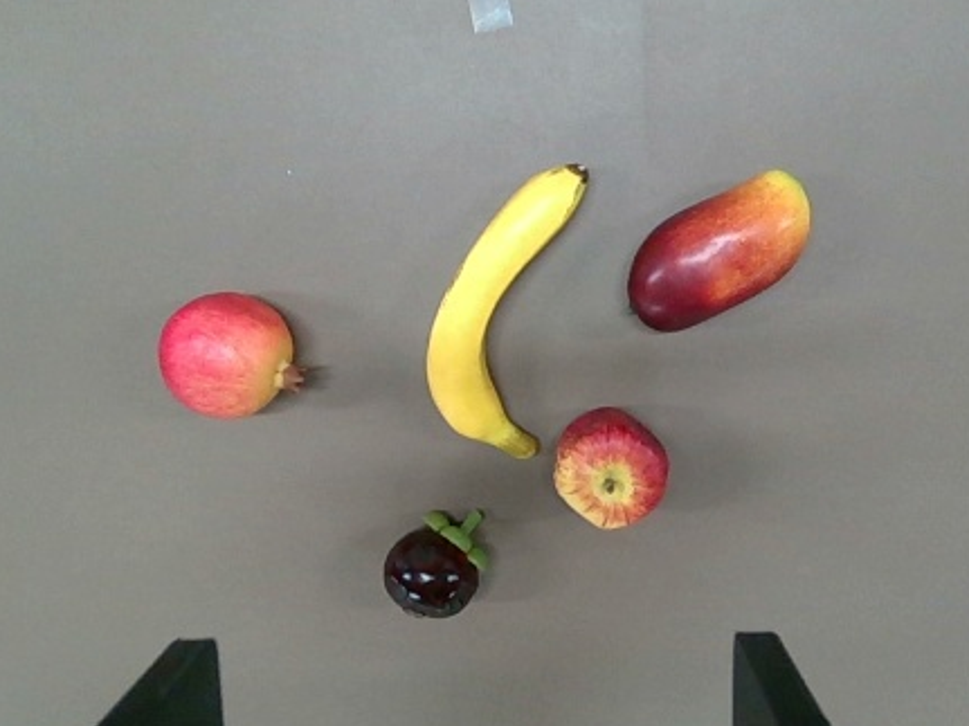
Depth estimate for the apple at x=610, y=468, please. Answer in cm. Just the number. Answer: 51.9
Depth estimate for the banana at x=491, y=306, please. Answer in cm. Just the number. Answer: 53.9
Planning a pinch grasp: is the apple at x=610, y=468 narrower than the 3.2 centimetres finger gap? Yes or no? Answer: No.
